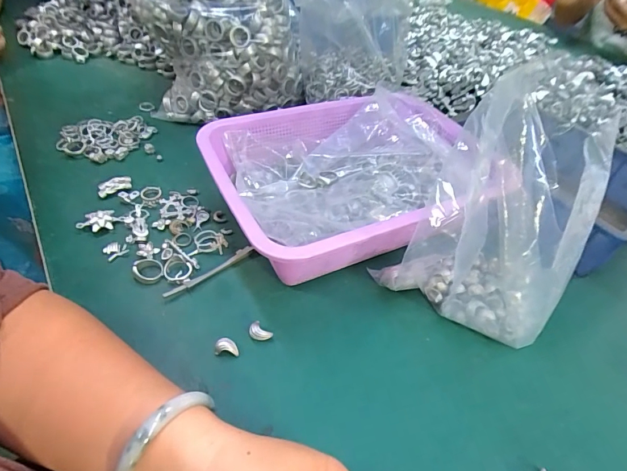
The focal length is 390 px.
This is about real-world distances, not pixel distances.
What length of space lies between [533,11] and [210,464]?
7.264 feet

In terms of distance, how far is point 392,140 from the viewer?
44.9cm

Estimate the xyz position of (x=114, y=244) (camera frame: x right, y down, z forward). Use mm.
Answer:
(-199, 9, 385)

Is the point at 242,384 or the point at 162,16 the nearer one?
the point at 242,384

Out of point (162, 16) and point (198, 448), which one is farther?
point (162, 16)

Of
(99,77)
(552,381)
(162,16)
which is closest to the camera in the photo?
(552,381)

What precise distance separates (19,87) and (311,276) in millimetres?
560

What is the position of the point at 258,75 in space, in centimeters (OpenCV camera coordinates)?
(-7.4, -21.2, 51.3)

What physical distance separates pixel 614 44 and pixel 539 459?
3.629 ft

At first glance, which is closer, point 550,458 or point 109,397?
point 109,397

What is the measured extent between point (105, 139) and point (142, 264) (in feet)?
0.769

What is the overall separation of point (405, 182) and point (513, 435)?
0.841 ft

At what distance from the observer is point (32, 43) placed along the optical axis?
663mm

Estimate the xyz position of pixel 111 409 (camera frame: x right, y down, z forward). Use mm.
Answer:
(-116, 100, 221)

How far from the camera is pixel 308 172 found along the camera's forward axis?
452 mm

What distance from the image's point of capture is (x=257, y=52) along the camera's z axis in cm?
48.9

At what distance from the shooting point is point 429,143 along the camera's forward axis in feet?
1.364

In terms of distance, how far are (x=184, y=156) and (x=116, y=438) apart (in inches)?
14.53

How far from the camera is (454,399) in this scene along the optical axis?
1.033 feet

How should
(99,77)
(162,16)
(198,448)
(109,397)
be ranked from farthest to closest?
(99,77) → (162,16) → (109,397) → (198,448)

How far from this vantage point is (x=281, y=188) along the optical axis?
0.419 metres

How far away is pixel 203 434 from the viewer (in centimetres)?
20.9

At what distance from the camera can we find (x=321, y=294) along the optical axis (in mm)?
375
